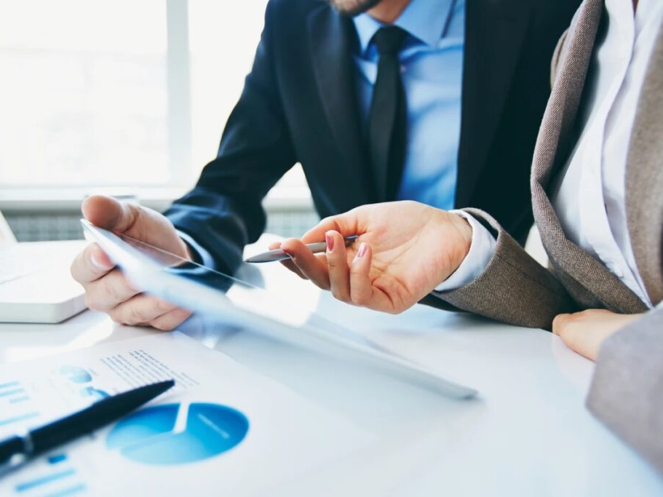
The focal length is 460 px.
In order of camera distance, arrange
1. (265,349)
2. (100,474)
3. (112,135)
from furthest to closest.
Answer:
1. (112,135)
2. (265,349)
3. (100,474)

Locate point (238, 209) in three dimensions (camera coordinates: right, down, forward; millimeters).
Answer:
(-166, -70, 807)

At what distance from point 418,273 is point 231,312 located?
23 cm

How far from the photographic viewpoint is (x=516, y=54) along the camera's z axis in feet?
2.46

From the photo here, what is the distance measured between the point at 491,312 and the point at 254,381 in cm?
26

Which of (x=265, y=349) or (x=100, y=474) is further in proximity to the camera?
(x=265, y=349)

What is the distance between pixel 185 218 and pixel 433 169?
48 centimetres

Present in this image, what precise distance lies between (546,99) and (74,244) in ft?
2.83

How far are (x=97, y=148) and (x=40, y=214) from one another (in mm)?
391

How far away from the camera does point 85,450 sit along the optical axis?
21 cm

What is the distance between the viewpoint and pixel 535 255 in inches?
54.0

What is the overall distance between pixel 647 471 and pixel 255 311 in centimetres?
20

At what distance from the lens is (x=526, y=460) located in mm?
223

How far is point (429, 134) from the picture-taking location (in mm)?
867

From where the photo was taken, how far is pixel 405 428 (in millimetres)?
247

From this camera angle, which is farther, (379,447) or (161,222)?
(161,222)

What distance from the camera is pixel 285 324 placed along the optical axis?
0.24 meters

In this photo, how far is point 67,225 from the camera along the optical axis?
56.0 inches

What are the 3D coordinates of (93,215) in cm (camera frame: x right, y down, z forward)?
(-22, -3, 41)

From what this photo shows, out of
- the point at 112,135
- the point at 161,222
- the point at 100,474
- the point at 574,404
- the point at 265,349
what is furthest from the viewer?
the point at 112,135

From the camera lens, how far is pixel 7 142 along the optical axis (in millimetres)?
1586

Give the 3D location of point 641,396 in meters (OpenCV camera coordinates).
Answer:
(0.14, 0.07, 0.21)

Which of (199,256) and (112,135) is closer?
(199,256)
